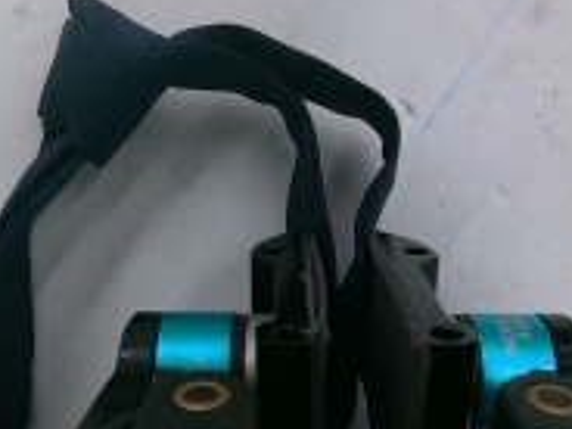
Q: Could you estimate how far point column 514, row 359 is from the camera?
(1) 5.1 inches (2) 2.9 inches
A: 2
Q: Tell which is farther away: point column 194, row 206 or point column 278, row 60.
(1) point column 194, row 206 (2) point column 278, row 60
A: 1
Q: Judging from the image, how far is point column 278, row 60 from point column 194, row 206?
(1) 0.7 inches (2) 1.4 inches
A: 2
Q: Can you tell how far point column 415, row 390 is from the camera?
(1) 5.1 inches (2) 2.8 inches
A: 2
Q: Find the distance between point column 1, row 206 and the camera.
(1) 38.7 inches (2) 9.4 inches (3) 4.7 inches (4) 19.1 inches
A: 3
